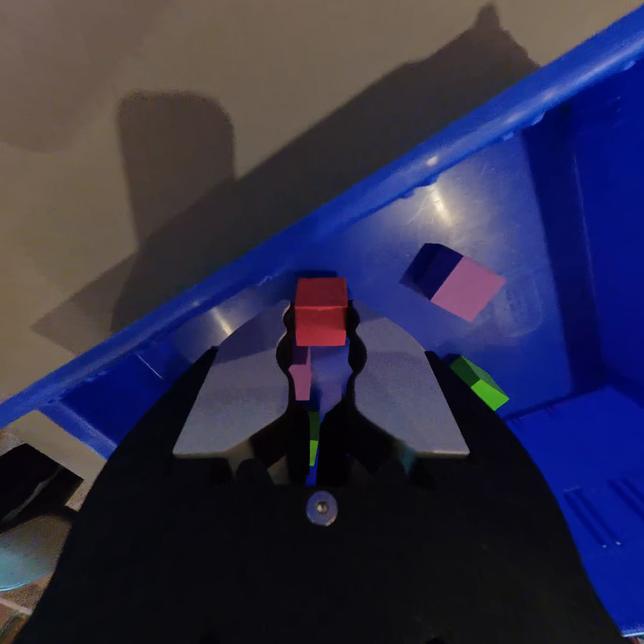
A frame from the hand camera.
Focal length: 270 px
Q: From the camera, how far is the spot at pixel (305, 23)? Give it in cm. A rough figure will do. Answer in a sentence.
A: The estimated depth of the spot at pixel (305, 23) from the camera is 11 cm.
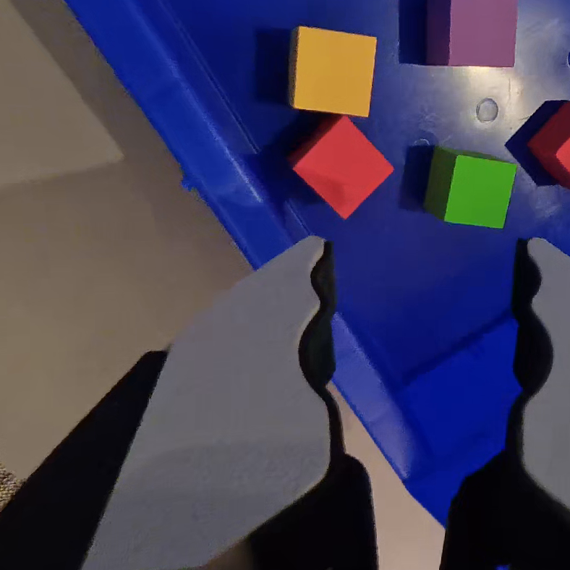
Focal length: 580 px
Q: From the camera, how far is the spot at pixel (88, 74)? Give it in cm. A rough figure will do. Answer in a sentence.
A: The estimated depth of the spot at pixel (88, 74) from the camera is 21 cm.
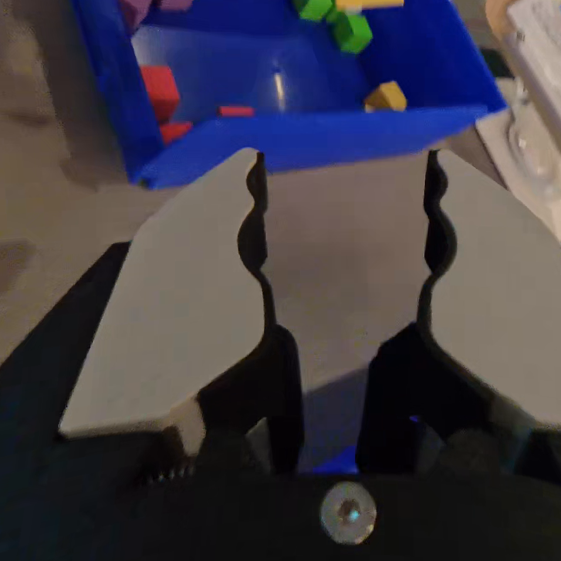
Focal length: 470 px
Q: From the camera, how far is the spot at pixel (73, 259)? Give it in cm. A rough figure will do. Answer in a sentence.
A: The estimated depth of the spot at pixel (73, 259) from the camera is 28 cm.
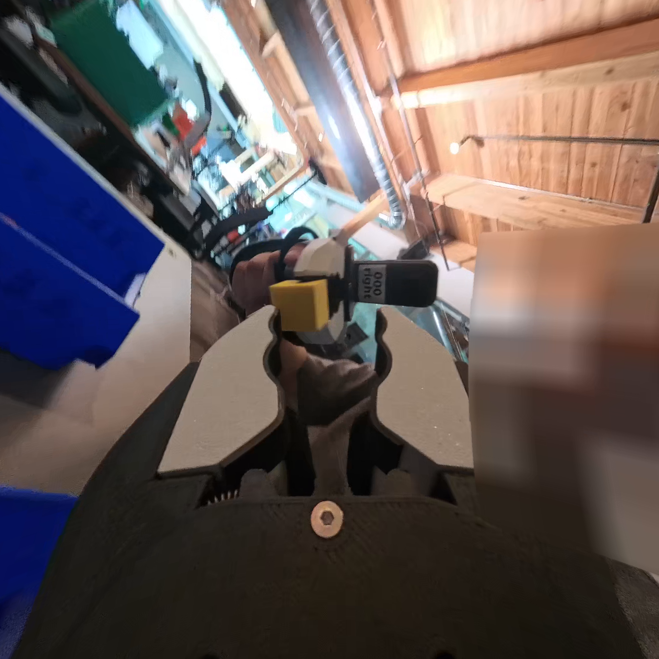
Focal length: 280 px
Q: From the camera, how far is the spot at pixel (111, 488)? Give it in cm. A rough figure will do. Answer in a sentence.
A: The estimated depth of the spot at pixel (111, 488) from the camera is 6 cm.
